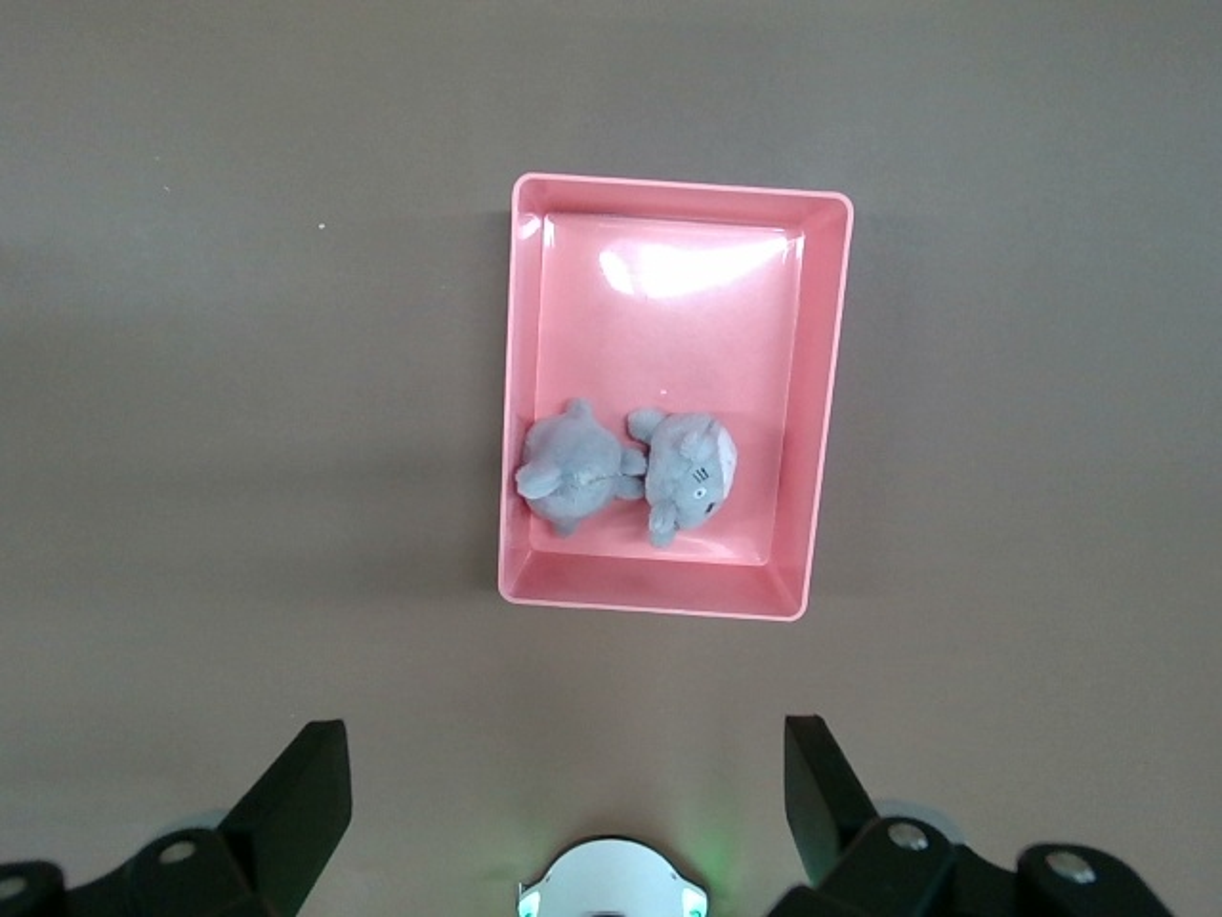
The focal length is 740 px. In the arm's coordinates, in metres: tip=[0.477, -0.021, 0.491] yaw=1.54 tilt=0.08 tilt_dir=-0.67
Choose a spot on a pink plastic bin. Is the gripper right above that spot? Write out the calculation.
Pink plastic bin: pixel (825, 400)
Going straight down, the gripper lands at: (624, 428)
Error right in the image ≈ 0.151 m
Error up in the image ≈ 0.032 m
Image right, in the arm's axes = (cos(yaw), sin(yaw)) = (cos(1.54), sin(1.54)) = (0.031, 1.000)
Image up, in the arm's axes = (-sin(yaw), cos(yaw)) = (-1.000, 0.031)
Move = error right × image right + error up × image up = 0.151 × (0.031, 1.000) + 0.032 × (-1.000, 0.031) = (-0.027, 0.152) m
New position = tip + move = (0.477, -0.021) + (-0.027, 0.152) = (0.450, 0.131) m
Length of the move = √((-0.027)² + 0.152²) = 0.154 m
Lined up (within 0.02 m)? 0.154 ≥ 0.02, so no
